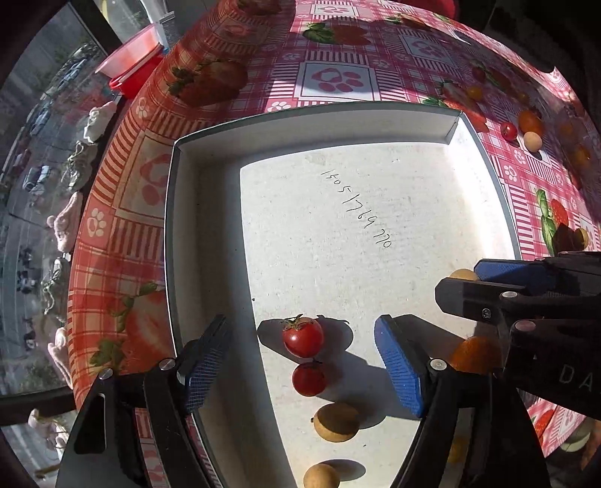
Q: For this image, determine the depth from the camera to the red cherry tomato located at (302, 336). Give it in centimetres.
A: 11.2cm from the camera.
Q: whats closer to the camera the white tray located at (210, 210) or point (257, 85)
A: The white tray located at (210, 210), by the look of it.
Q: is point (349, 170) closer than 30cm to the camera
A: yes
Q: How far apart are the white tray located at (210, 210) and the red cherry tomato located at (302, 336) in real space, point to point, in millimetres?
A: Close to 100mm.
